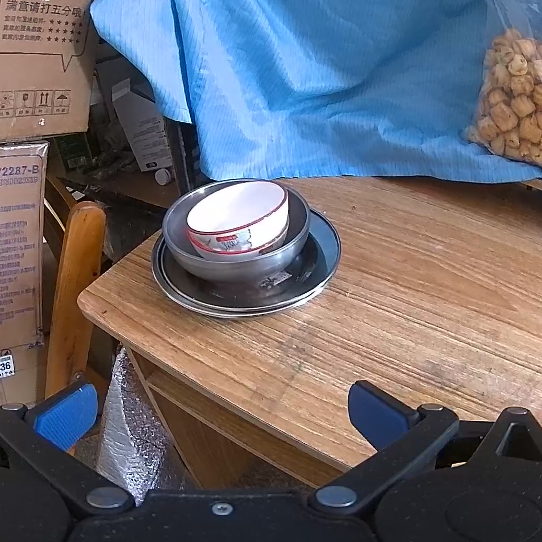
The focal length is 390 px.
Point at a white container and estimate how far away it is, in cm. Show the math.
Location: (245, 216)
Edges: (186, 223), (288, 214)
Apparent span = √((288 - 186)² + (223 - 214)²) = 102 px
True span ≈ 8.2 cm
Depth = focal length × true span / apparent span = 390 × 8.2 / 102 = 31.4 cm
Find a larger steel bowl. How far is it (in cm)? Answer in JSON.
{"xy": [248, 271], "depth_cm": 29.0}
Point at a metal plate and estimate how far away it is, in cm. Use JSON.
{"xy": [289, 289], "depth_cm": 29.4}
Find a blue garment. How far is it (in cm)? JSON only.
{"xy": [309, 51], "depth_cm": 41.9}
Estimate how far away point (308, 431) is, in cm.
24.2
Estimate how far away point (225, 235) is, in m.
0.287
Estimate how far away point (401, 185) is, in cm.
44.6
